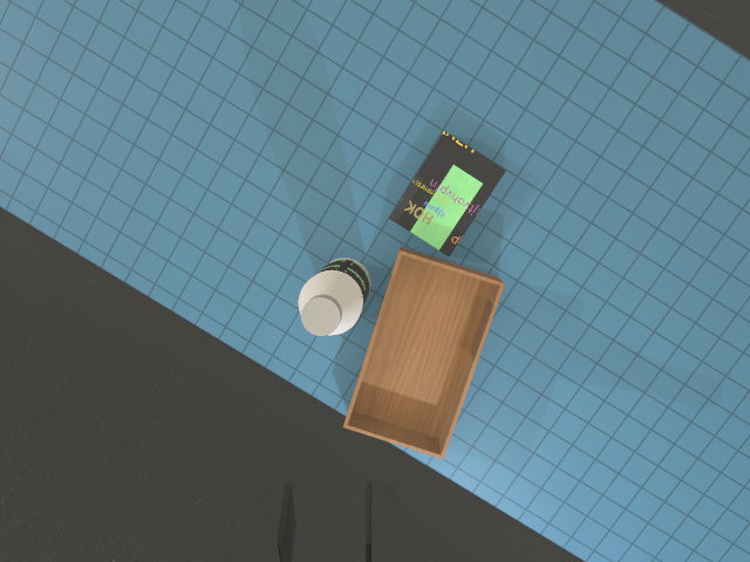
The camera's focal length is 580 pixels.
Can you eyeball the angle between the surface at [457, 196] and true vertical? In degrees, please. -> 90
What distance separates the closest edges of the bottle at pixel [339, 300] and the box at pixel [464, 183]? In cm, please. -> 6
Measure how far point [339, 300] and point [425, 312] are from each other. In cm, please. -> 17
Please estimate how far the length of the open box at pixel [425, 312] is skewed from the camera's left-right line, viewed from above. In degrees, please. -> 73
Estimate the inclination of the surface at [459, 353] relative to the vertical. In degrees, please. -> 89
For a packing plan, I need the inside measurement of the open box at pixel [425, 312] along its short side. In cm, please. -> 10
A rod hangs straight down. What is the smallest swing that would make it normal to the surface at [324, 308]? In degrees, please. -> 0
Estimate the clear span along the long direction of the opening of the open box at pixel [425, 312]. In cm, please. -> 18
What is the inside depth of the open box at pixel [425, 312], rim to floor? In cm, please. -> 4
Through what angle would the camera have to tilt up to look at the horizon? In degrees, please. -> 81
